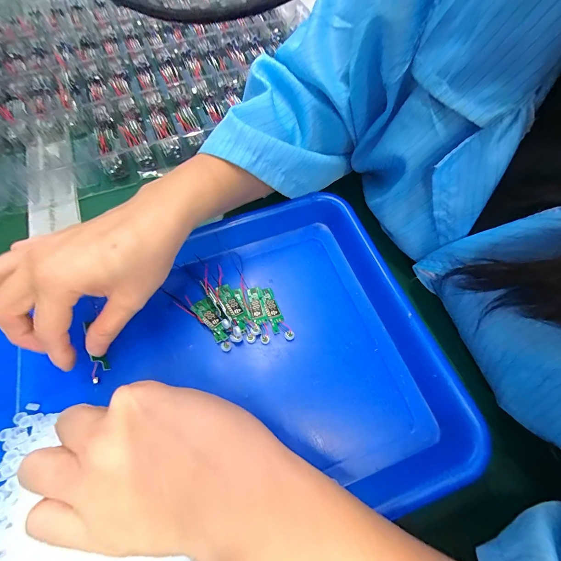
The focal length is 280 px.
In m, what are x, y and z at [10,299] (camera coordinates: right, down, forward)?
(-0.163, 0.011, 0.169)

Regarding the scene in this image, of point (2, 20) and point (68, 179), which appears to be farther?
point (2, 20)

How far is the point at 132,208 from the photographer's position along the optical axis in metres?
0.189

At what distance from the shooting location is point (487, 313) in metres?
0.183

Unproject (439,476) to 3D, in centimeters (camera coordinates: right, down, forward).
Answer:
(10.0, 12.3, 17.5)

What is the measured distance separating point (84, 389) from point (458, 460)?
0.885 ft

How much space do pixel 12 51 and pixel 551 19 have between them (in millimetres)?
589

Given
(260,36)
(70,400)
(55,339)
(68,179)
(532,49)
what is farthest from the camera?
(260,36)

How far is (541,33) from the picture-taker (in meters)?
0.127

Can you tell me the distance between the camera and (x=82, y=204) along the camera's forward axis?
307 mm

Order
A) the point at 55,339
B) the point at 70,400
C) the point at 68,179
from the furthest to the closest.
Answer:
the point at 68,179
the point at 70,400
the point at 55,339

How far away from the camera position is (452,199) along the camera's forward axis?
0.614 feet

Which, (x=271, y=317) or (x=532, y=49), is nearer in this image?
(x=532, y=49)

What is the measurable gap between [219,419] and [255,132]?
0.662 ft

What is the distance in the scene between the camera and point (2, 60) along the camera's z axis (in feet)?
1.294

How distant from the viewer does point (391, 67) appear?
0.594ft

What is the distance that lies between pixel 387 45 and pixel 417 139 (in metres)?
0.060

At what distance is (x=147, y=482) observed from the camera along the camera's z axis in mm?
120

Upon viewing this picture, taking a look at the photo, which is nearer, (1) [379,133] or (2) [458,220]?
(2) [458,220]

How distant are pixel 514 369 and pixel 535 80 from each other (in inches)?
6.24

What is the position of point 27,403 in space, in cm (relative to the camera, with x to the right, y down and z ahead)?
(-19.2, 9.3, 21.3)

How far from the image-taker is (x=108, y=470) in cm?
12.1

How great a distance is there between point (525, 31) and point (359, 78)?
98 millimetres
